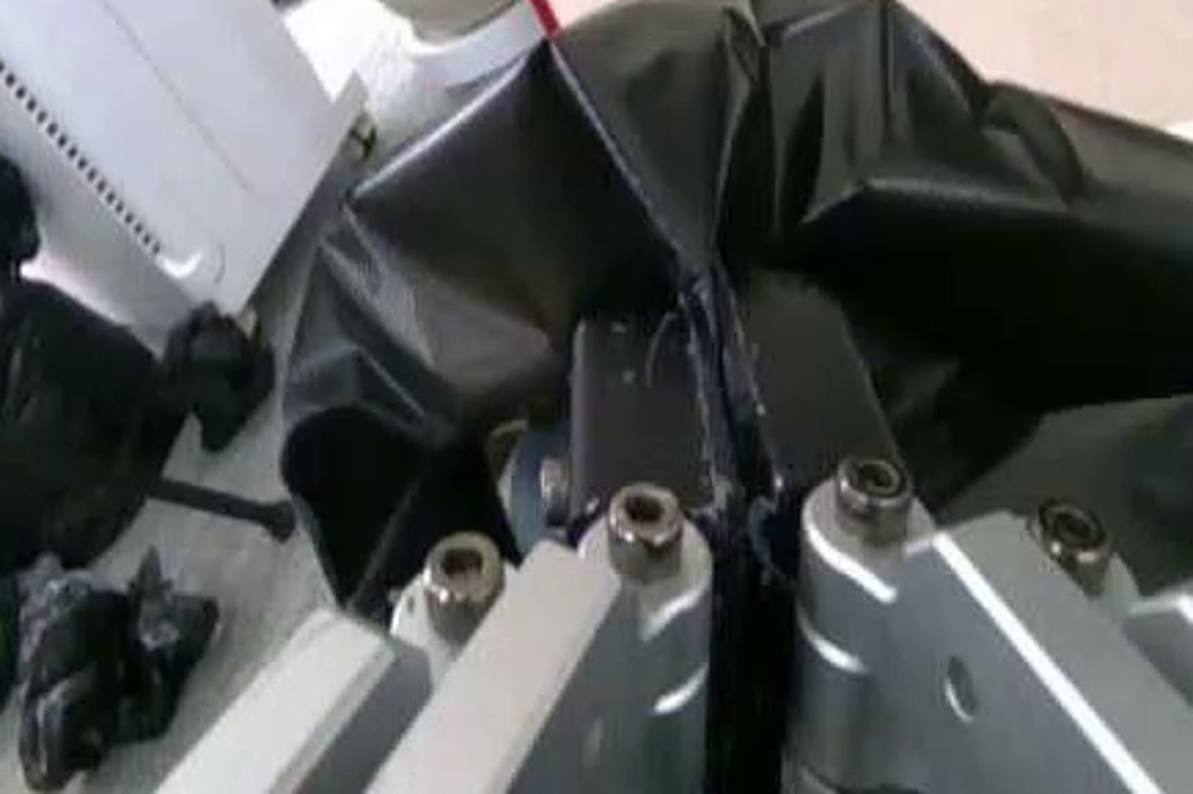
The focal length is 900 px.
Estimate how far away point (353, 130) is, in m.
1.297
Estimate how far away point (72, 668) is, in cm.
83.0
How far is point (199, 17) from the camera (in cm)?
108.9
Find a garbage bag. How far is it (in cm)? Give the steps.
Location: (108, 658)
Endpoints: (20, 670), (191, 670)
Size in pixels = 191 - 20 = 171 px
True size ≈ 15.3 cm
Depth = focal length × true size / size in pixels = 900 × 15.3 / 171 = 80.5 cm
